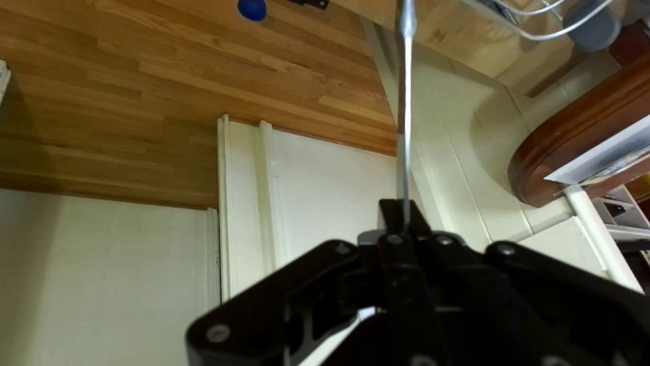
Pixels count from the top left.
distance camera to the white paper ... 50.8cm
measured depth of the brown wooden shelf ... 44.3cm
